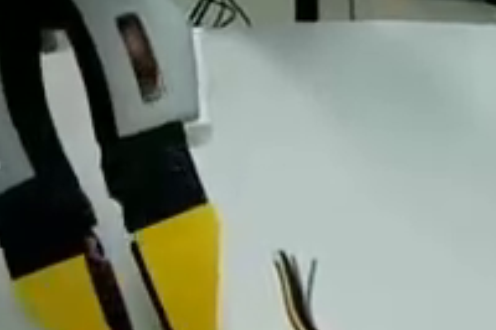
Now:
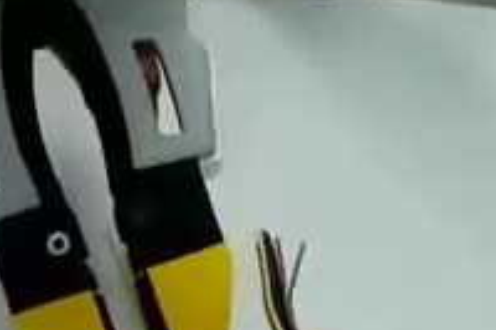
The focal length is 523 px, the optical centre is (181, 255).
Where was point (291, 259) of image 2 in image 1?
[306, 272]
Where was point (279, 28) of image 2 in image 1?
[269, 57]
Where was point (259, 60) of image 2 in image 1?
[256, 91]
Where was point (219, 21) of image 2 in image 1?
[214, 55]
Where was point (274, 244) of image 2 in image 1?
[290, 261]
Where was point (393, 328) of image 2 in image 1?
[397, 320]
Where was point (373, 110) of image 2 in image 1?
[364, 130]
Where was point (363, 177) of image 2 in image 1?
[360, 192]
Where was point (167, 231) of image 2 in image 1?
moved
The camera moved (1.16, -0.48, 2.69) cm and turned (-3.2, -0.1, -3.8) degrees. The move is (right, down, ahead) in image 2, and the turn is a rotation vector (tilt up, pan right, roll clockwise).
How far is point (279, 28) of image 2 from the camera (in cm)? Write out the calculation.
Match in image 1: (269, 57)
Lens distortion: too large to triangulate
Estimated depth ≈ 40.5 cm
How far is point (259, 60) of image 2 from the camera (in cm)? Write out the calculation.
Match in image 1: (256, 91)
Lens distortion: too large to triangulate
Estimated depth ≈ 34.6 cm
